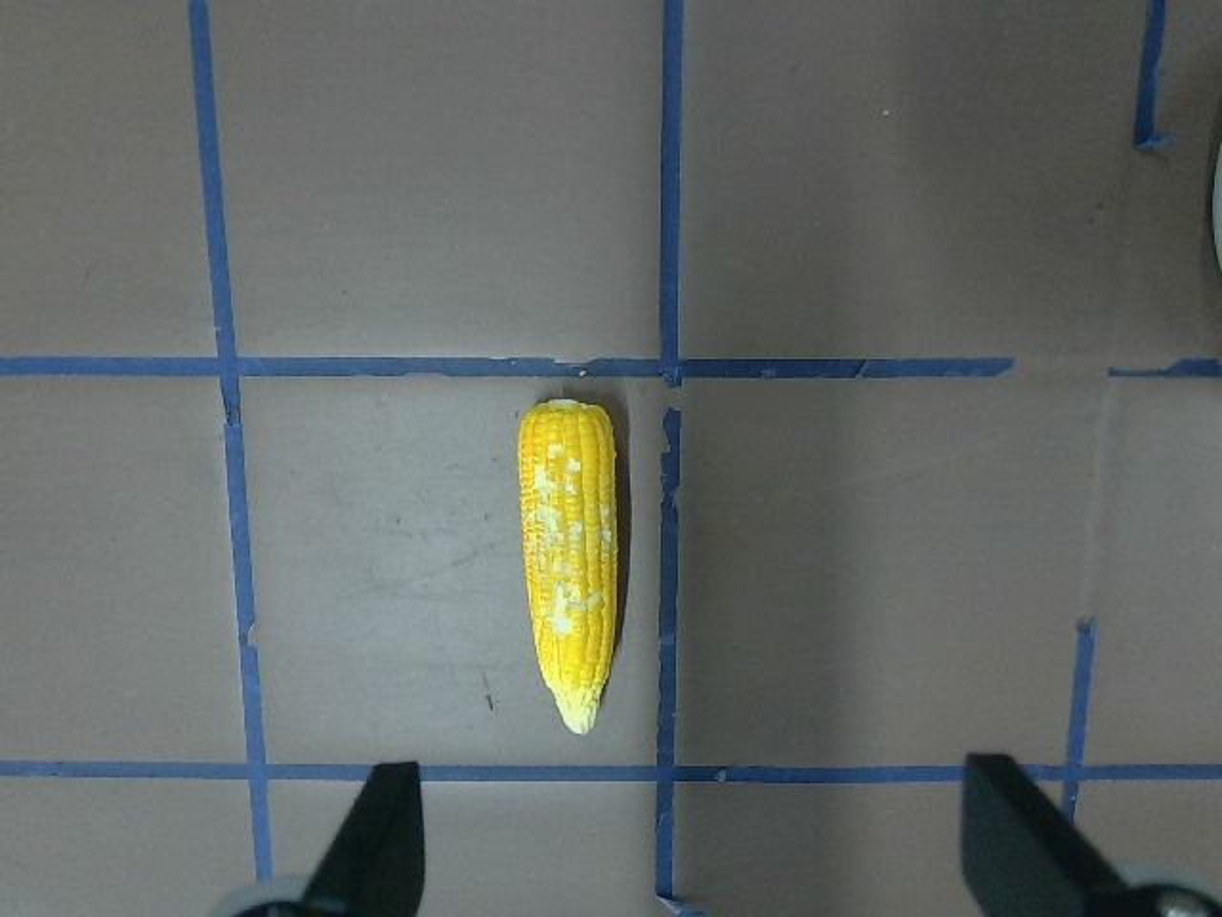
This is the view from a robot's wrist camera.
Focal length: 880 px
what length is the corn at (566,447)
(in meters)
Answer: about 0.185 m
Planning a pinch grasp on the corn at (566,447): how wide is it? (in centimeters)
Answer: about 4.7 cm
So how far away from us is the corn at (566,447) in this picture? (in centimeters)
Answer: about 44.5 cm
